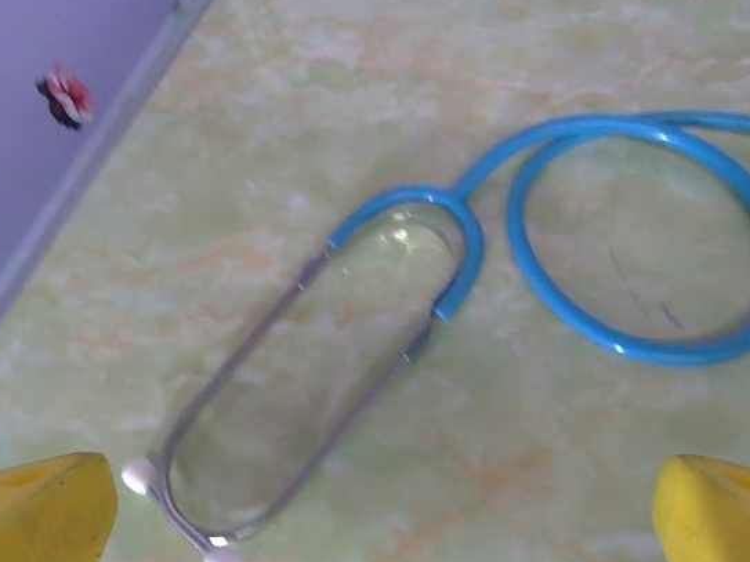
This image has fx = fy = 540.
Would moving the gripper 20 cm in its pointing direction leave it still before the blue stethoscope? Reply YES or NO. -> NO
What translation, sideways and vertical only, points the jaws at the blue stethoscope? -> Go 9.1 cm left and 9.6 cm down.
